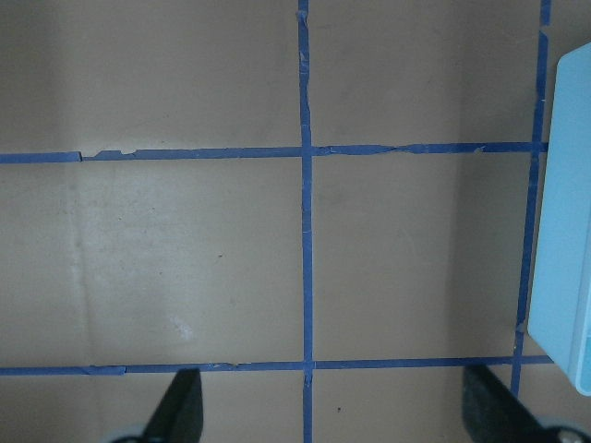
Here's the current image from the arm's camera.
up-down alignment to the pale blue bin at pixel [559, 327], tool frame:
0.074 m down.
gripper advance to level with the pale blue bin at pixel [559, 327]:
0.252 m.
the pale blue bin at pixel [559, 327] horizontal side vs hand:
Right.
